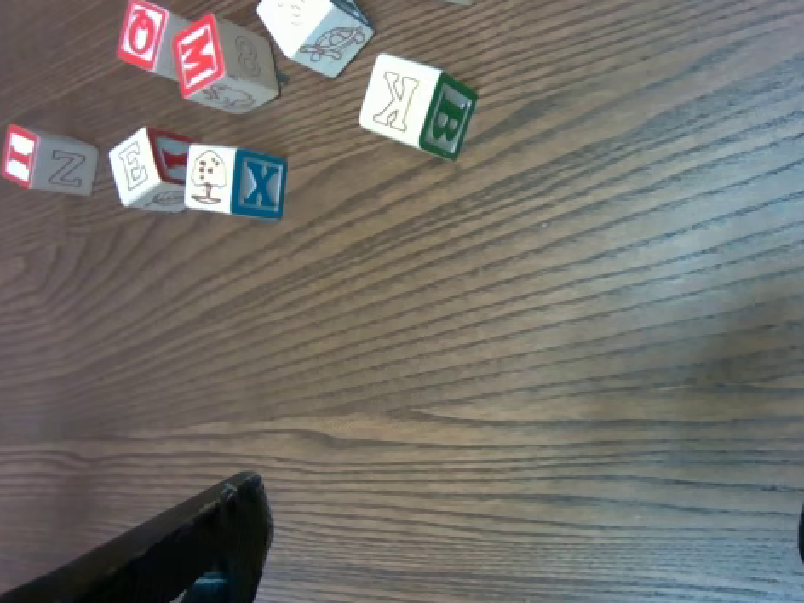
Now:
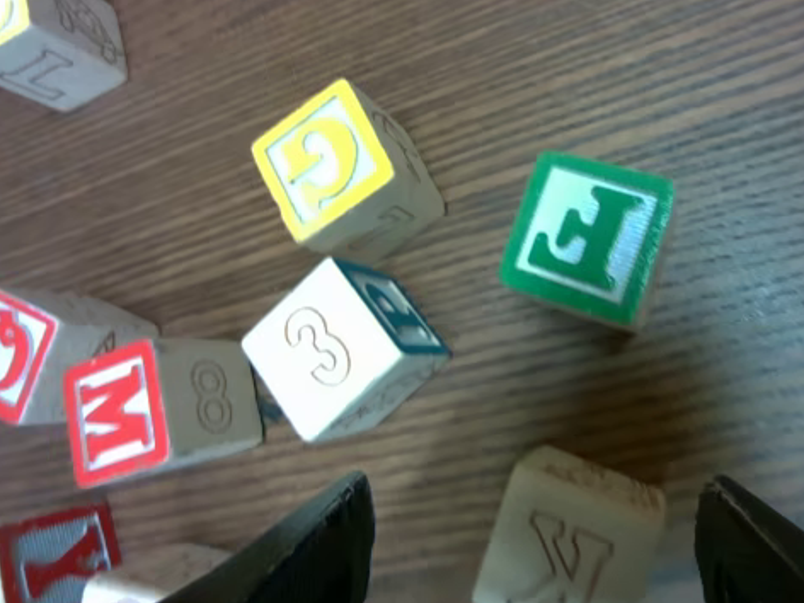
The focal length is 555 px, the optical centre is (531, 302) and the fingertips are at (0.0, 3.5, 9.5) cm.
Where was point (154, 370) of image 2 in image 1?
[215, 30]
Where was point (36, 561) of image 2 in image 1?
[167, 151]
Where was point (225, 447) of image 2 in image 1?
[256, 87]
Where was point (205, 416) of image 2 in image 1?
[243, 63]
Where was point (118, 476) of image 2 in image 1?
[201, 91]
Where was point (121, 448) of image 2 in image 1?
[202, 74]
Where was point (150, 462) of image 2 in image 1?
[215, 77]
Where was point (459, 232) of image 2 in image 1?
out of view
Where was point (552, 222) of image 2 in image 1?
out of view
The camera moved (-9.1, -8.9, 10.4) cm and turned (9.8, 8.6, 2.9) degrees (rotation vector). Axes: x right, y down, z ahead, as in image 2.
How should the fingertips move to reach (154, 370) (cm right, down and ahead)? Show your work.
Same point in image 1: (215, 30)
Lens distortion: small
With the camera's turn undone = (215, 30) rotated by (-9.8, -8.6, -2.9) degrees = (108, 137)
Disparity in y = 137 - 370 = -233 px
Pixels from centre = 137 - 302 = -165 px
Depth = (focal length · move down - pixels from centre · move ahead) / disparity = (555 · (-8.9) - (-165) · 10.4) / (-233) = (-4939.5 - (-1716)) / (-233) = -3223.5 / (-233) = 13.8 cm
Right of the camera = (x - centre x) · depth / focal length = (154 - 531) · 13.8 / 555 = -9.4 cm
Down from the camera = (y - centre y) · depth / focal length = (370 - 302) · 13.8 / 555 = 1.7 cm
From the fingertips = (right, down, depth) - fingertips = (-9.4, 1.7, 13.8) - (0.0, 3.5, 9.5) = (-9.4, -1.8, 4.3) cm
If I closed now, would that point be between the fingertips? no
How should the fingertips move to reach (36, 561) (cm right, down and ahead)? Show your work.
Same point in image 1: (167, 151)
Lens distortion: small
With the camera's turn undone = (167, 151) rotated by (-9.8, -8.6, -2.9) degrees = (42, 260)
Disparity in y = 260 - 561 = -301 px
Pixels from centre = 260 - 302 = -42 px
Depth = (focal length · move down - pixels from centre · move ahead) / disparity = (555 · (-8.9) - (-42) · 10.4) / (-301) = (-4939.5 - (-436.8)) / (-301) = -4502.7 / (-301) = 15.0 cm
Right of the camera ≈ -13.5 cm
Down from the camera ≈ 7.1 cm
From the fingertips = (right, down, depth) - fingertips = (-13.5, 7.1, 15.0) - (0.0, 3.5, 9.5) = (-13.5, 3.6, 5.5) cm
If I closed now, would that point be between the fingertips? no
